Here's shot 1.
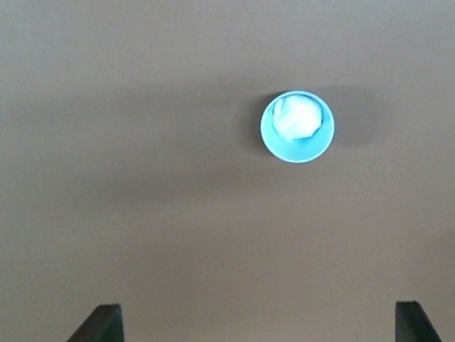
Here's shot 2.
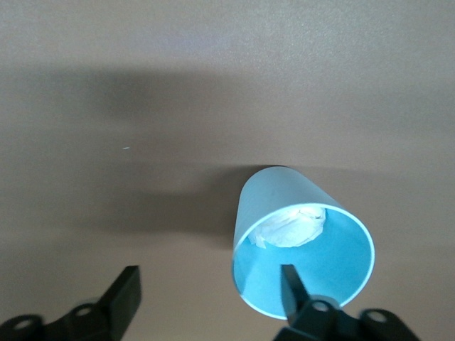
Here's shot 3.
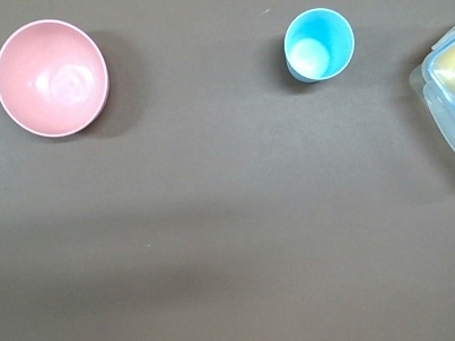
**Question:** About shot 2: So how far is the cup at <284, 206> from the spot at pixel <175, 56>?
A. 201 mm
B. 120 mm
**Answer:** B. 120 mm

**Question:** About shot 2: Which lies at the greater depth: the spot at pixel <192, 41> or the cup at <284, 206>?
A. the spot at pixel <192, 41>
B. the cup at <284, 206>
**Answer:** A. the spot at pixel <192, 41>

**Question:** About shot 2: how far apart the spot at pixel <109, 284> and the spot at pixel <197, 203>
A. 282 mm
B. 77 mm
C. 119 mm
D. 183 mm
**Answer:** C. 119 mm

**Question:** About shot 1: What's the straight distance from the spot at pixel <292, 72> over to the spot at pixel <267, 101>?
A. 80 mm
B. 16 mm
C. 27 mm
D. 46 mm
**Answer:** D. 46 mm

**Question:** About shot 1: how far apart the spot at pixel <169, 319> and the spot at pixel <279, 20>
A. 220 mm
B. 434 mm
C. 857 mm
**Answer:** B. 434 mm

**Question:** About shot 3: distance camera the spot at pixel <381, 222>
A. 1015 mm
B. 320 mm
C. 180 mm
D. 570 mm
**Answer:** D. 570 mm

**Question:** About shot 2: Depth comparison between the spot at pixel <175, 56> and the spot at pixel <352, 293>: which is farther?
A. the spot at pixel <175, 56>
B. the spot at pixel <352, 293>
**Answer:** A. the spot at pixel <175, 56>

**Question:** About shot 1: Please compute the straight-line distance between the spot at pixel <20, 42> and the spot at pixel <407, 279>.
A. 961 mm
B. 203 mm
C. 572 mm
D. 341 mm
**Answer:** C. 572 mm

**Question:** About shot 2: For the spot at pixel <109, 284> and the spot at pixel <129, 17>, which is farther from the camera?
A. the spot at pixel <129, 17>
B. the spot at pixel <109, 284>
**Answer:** B. the spot at pixel <109, 284>

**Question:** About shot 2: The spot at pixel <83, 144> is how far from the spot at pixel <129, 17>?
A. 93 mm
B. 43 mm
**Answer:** A. 93 mm

